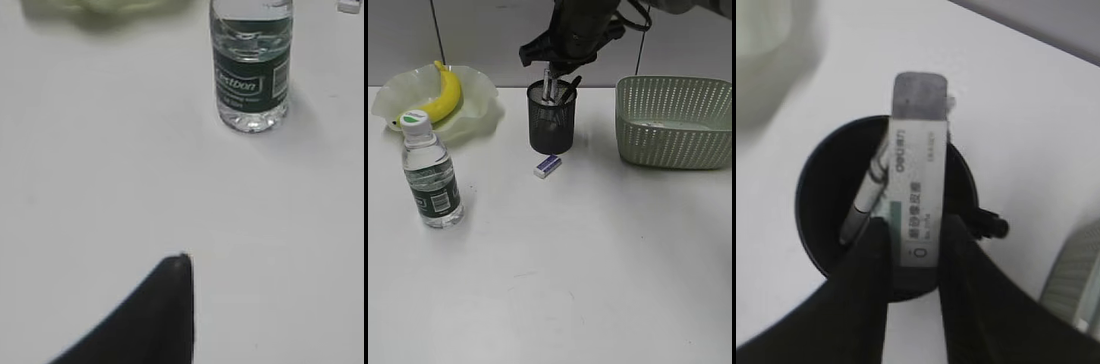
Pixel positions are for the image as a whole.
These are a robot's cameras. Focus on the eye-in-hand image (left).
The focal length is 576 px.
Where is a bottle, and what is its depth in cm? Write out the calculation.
Pixel: (252, 45)
Edges: (210, 18), (293, 18)
Size in pixels = 293 - 210 = 83 px
Real size ≈ 5.4 cm
Distance = focal length × real size / size in pixels = 576 × 5.4 / 83 = 37.5 cm
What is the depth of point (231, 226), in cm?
40.3
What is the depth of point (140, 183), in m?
0.424
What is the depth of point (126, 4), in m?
0.533
